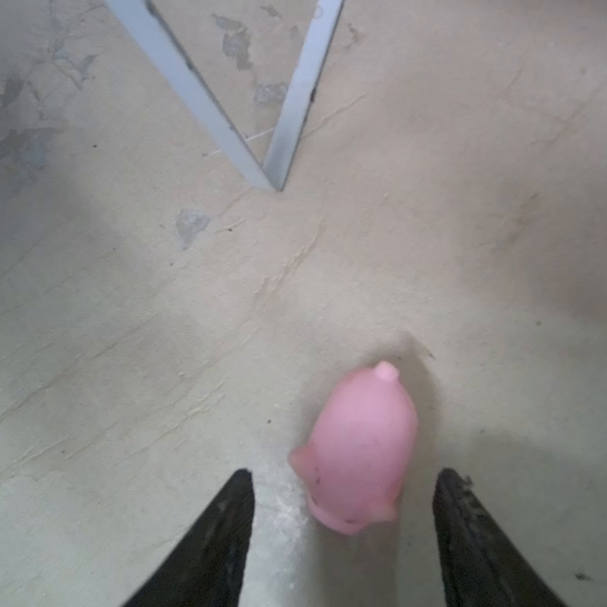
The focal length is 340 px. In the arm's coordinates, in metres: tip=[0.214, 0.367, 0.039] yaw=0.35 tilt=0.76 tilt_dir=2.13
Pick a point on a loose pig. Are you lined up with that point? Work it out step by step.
Loose pig: at (358, 451)
Spot straight below the gripper: (343, 491)
Error right in the image ≈ 0.005 m
Error up in the image ≈ 0.010 m
Image right, in the arm's axes = (cos(yaw), sin(yaw)) = (cos(0.35), sin(0.35)) = (0.939, 0.343)
Image up, in the arm's axes = (-sin(yaw), cos(yaw)) = (-0.343, 0.939)
Move = error right × image right + error up × image up = 0.005 × (0.939, 0.343) + 0.010 × (-0.343, 0.939) = (0.001, 0.011) m
Goal = tip + move = (0.214, 0.367) + (0.001, 0.011) = (0.215, 0.378) m
Distance to move = √(0.001² + 0.011²) = 0.011 m
Lined up (within 0.02 m)? 0.011 < 0.02, so yes
